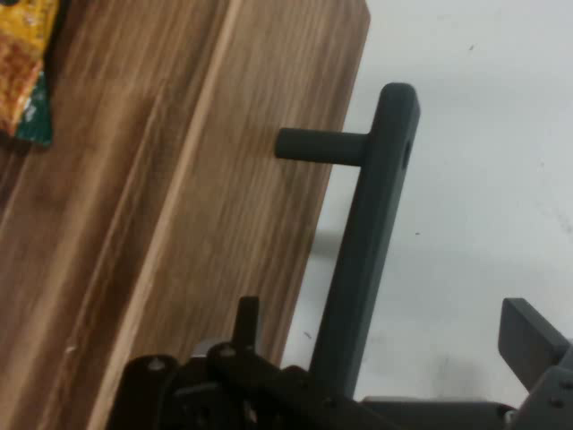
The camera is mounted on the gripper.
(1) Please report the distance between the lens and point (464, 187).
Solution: roughly 0.265 m
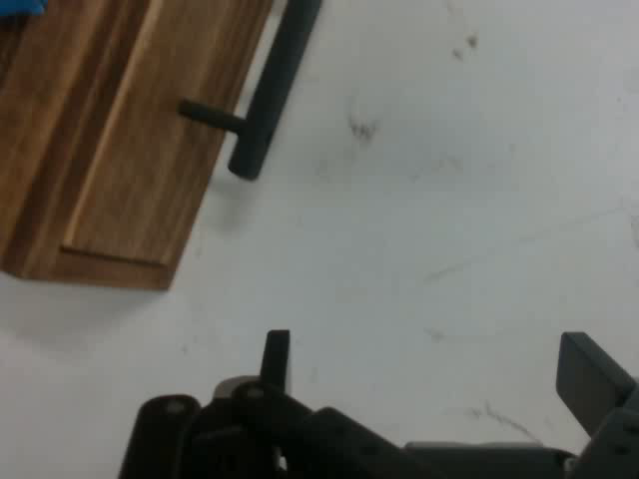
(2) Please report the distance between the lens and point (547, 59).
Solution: roughly 0.373 m
